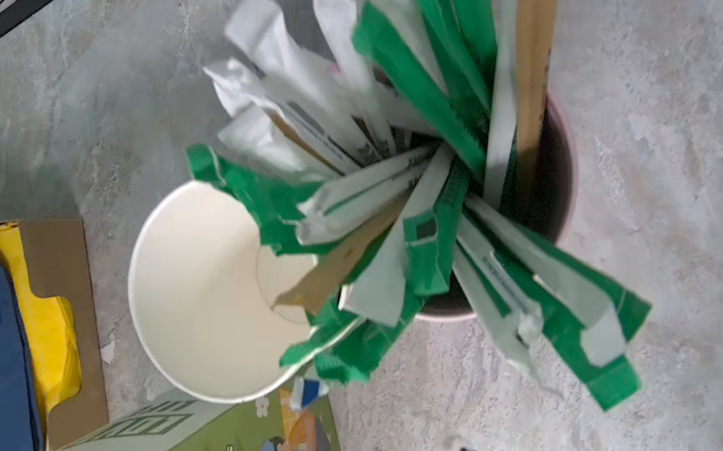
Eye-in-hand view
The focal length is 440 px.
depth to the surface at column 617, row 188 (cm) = 29
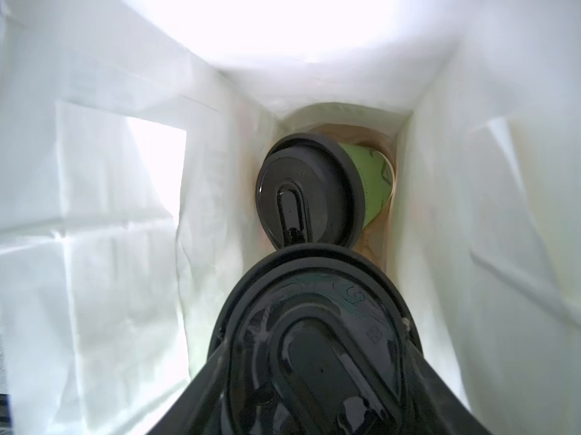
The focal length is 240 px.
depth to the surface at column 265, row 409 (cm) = 8
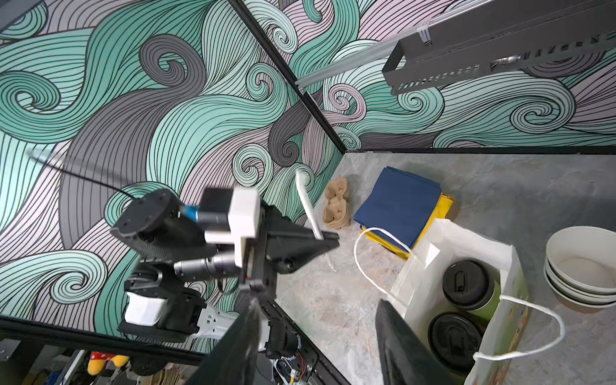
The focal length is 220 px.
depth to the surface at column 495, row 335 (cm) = 26
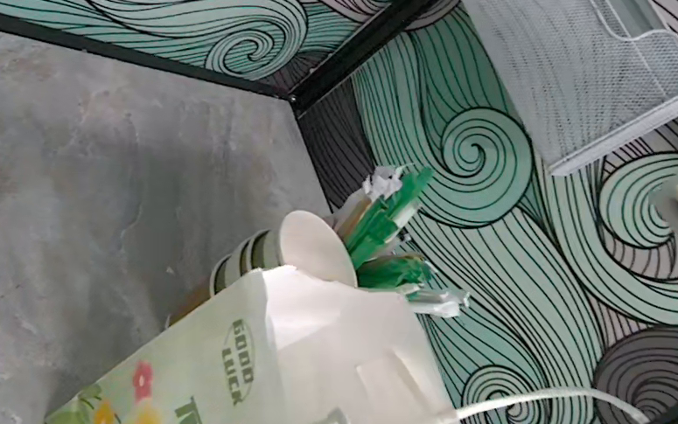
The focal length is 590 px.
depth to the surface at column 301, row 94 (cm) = 96
